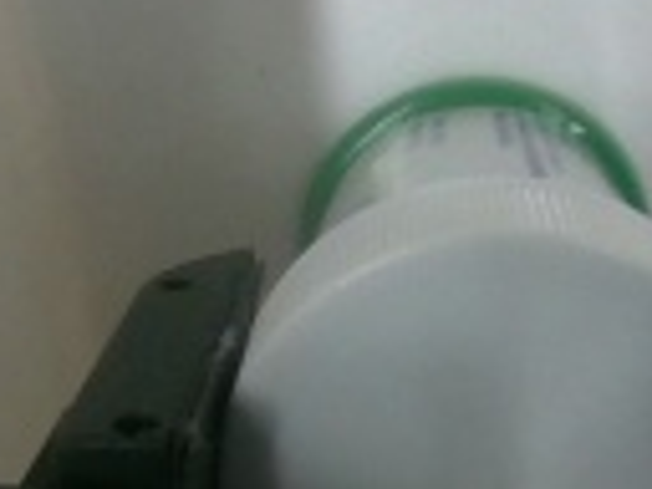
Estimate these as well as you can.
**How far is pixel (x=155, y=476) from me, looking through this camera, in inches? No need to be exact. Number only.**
3

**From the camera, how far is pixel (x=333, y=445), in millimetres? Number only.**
79

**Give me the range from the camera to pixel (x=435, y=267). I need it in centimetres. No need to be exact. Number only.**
8

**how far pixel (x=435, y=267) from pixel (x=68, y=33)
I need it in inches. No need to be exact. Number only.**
3

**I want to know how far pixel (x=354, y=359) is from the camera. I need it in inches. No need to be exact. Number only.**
3

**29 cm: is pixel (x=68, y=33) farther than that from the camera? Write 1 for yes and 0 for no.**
0

